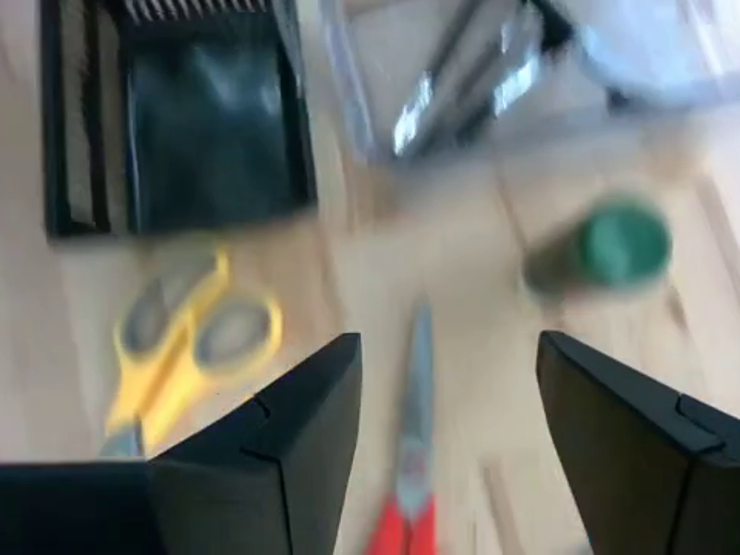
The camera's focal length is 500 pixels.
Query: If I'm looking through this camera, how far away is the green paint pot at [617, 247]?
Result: roughly 16.3 centimeters
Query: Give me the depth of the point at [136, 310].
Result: roughly 26.0 centimeters
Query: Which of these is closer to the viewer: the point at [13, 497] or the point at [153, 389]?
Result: the point at [13, 497]
